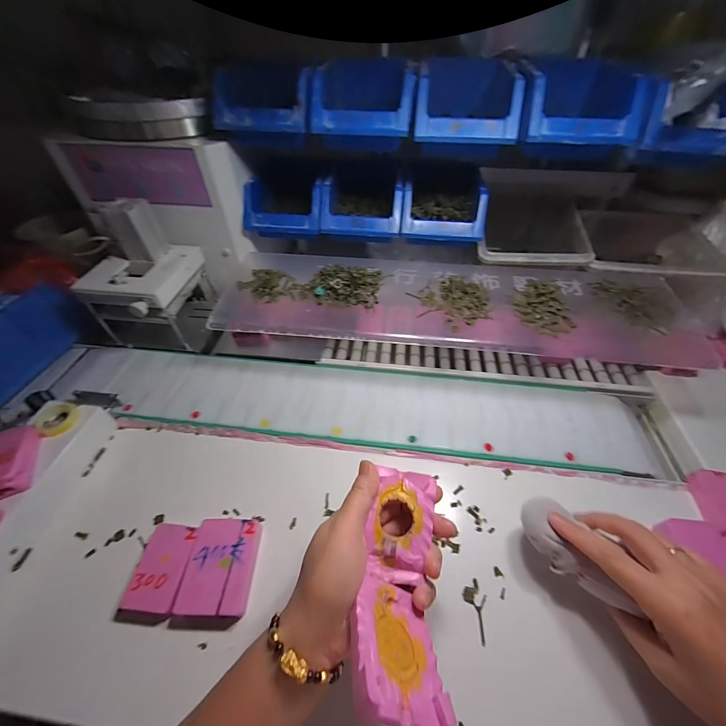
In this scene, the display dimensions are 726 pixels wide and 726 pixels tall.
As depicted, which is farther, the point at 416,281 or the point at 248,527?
the point at 416,281

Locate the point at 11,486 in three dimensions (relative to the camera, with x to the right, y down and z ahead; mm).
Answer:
(-340, 120, 310)

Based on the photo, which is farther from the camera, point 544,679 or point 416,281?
point 416,281

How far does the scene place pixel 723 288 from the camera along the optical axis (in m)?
0.47

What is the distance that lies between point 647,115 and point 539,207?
8.73 inches

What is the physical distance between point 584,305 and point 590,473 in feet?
0.73

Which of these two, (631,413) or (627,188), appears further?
(627,188)

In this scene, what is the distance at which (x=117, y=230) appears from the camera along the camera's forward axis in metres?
0.46

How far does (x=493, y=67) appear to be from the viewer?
0.46 meters

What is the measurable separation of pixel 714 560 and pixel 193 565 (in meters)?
0.50

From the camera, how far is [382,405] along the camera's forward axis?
0.43 m

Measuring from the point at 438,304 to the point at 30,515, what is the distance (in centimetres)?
50.6

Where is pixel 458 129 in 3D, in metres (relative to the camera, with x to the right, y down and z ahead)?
(0.117, -0.287, 0.394)

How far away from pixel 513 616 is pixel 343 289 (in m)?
0.39

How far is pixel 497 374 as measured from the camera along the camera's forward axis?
47.8 centimetres

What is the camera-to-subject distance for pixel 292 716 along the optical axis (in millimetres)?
191

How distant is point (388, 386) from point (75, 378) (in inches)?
18.36

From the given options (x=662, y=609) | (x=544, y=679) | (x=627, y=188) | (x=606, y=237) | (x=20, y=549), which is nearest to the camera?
(x=662, y=609)

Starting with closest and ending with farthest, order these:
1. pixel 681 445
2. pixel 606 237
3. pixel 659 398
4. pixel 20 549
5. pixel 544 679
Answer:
1. pixel 544 679
2. pixel 20 549
3. pixel 681 445
4. pixel 659 398
5. pixel 606 237

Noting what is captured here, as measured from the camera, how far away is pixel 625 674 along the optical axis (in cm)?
26.6

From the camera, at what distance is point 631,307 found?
0.41 meters

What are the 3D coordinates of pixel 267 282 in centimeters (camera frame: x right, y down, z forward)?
(-13.2, -11.2, 44.5)

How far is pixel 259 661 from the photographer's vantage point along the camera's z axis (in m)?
0.20
